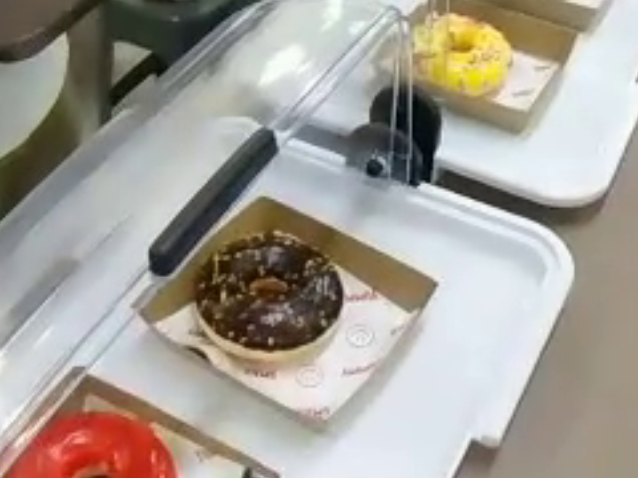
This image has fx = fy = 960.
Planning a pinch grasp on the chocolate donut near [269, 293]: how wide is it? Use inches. ~4in
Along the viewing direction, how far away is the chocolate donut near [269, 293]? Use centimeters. ~58cm
